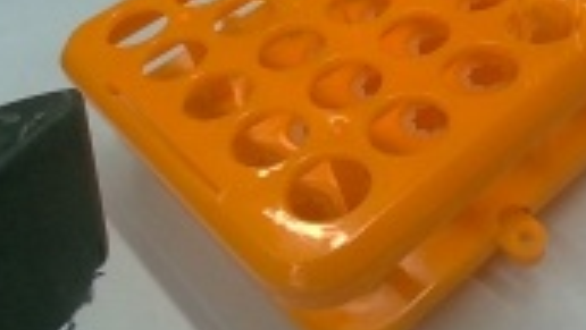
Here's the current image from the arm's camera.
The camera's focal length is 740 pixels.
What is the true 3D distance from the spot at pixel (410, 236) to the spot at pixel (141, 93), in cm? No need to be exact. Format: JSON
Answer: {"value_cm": 8}
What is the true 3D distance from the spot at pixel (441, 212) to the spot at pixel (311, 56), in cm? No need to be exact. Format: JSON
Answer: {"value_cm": 6}
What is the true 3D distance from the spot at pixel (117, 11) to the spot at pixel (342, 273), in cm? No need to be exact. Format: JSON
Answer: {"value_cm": 12}
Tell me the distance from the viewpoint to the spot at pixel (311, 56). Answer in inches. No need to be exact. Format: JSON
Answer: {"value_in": 8}
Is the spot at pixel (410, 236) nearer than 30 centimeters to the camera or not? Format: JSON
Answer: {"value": true}
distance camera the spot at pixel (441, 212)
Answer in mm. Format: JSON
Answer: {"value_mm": 152}
